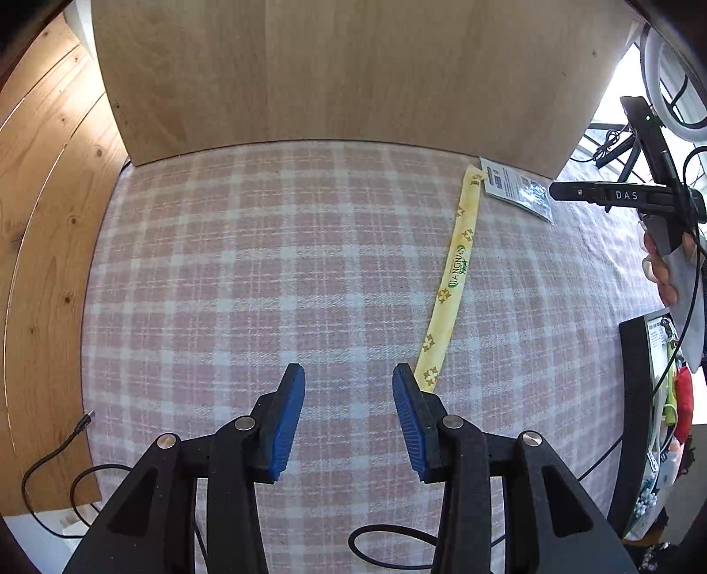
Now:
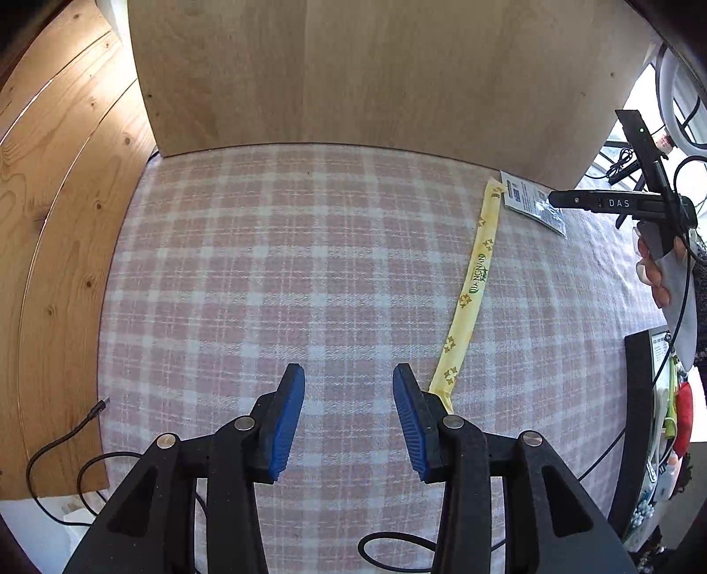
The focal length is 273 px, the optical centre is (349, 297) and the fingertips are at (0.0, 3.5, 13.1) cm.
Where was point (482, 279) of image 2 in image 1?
[462, 271]
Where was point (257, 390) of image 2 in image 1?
[231, 398]
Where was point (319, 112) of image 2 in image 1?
[285, 109]
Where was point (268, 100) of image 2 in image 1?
[233, 101]
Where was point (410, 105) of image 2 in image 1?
[380, 96]
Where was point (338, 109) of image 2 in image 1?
[305, 105]
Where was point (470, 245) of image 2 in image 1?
[448, 236]
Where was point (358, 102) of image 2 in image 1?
[325, 96]
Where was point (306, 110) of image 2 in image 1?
[271, 108]
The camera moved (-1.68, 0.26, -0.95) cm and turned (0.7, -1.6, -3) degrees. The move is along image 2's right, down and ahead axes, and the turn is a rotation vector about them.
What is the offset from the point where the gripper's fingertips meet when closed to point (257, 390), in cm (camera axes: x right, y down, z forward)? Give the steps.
In image 1: (231, 398)
Lens distortion: too large to triangulate
Depth ≈ 18.9 cm
Right of the camera ≈ -7.0 cm
Down from the camera ≈ 7.0 cm
Offset = (right, down, depth) - fingertips = (-7.0, 7.0, 18.9) - (0.0, 3.5, 13.1) = (-7.0, 3.5, 5.8) cm
Is that point where the fingertips would close? no
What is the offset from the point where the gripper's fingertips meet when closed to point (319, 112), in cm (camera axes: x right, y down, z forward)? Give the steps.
In image 1: (285, 109)
Lens distortion: too large to triangulate
Depth ≈ 23.2 cm
Right of the camera ≈ -3.1 cm
Down from the camera ≈ -19.1 cm
Offset = (right, down, depth) - fingertips = (-3.1, -19.1, 23.2) - (0.0, 3.5, 13.1) = (-3.1, -22.6, 10.1) cm
Is that point where the fingertips would close? no
